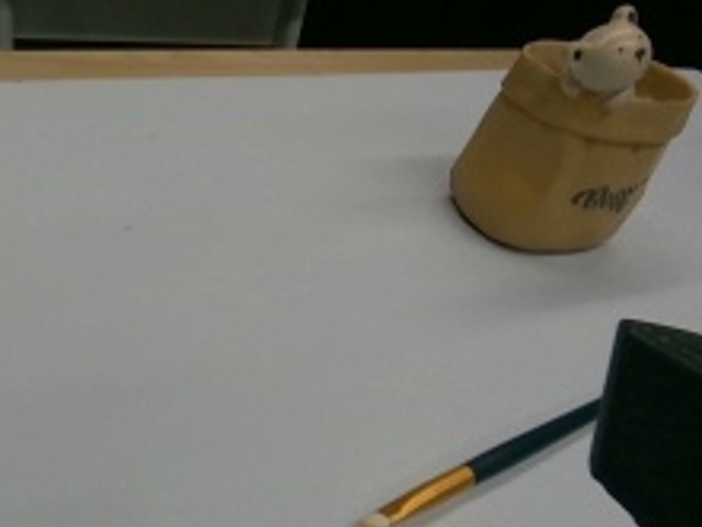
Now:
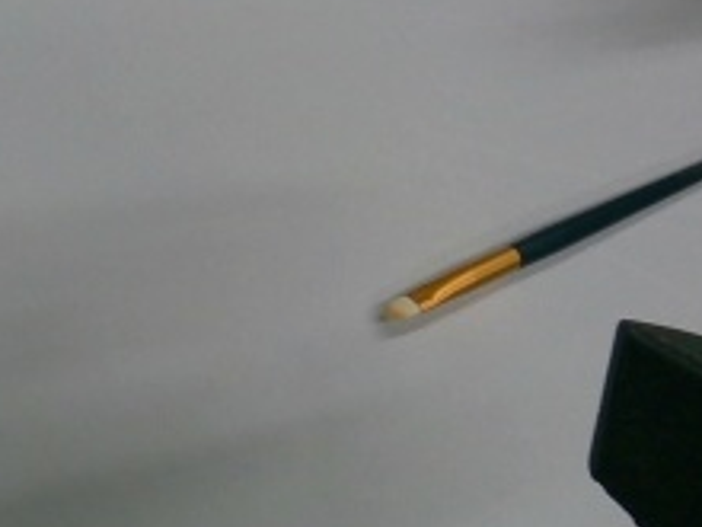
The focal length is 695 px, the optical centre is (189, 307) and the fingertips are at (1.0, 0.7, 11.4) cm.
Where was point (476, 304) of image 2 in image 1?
[443, 518]
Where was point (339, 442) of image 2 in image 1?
out of view
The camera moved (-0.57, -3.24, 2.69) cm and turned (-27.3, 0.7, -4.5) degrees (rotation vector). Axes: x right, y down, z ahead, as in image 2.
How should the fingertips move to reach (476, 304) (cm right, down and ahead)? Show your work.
Match in image 1: (443, 518)
Lens distortion: small
With the camera's turn undone = (443, 518) rotated by (27.3, -0.7, 4.5) degrees = (421, 198)
Parallax in y = 198 - 304 = -106 px
Pixels from centre = 198 - 307 = -109 px
Depth = (focal length × move down - pixels from centre × move ahead) / parallax = (695 × (-3.24) - (-109) × 2.69) / (-106) = (-2251.8 - (-293.21)) / (-106) = -1958.59 / (-106) = 18.5 cm
Right of the camera = (x - centre x) × depth / focal length = (476 - 189) × 18.5 / 695 = 7.6 cm
Down from the camera = (y - centre y) × depth / focal length = (304 - 307) × 18.5 / 695 = -0.1 cm
Offset = (right, down, depth) - fingertips = (7.6, -0.1, 18.5) - (1.0, 0.7, 11.4) = (6.6, -0.8, 7.1) cm
Between the fingers? no
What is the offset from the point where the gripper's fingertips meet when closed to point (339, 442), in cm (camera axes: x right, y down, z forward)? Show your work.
Match in image 1: out of view, so can't triangulate
Depth ≈ 16.2 cm
Right of the camera = (x - centre x) × depth / focal length = (339 - 189) × 16.2 / 695 = 3.5 cm
Down from the camera = (y - centre y) × depth / focal length = (442 - 307) × 16.2 / 695 = 3.1 cm
Offset = (right, down, depth) - fingertips = (3.5, 3.1, 16.2) - (1.0, 0.7, 11.4) = (2.5, 2.4, 4.8) cm
Between the fingers? no
